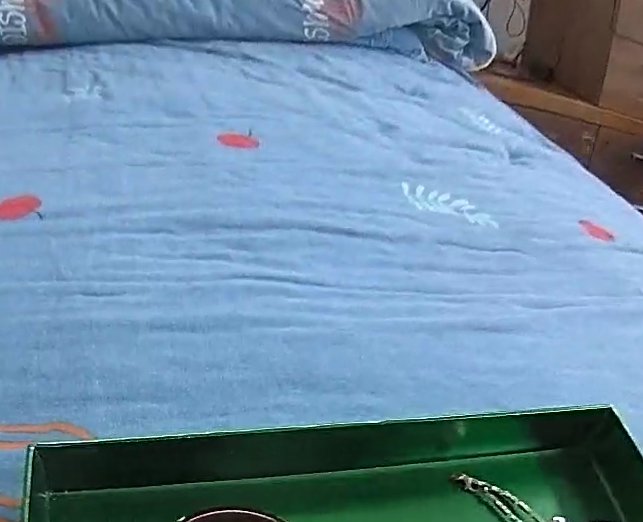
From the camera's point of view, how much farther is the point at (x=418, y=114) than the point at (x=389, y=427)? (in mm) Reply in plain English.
By about 587mm.
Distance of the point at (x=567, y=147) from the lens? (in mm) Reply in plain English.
It's about 1576mm away.
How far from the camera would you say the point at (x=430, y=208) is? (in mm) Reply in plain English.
Approximately 572mm.
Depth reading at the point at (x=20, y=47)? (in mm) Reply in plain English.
Roughly 995mm.
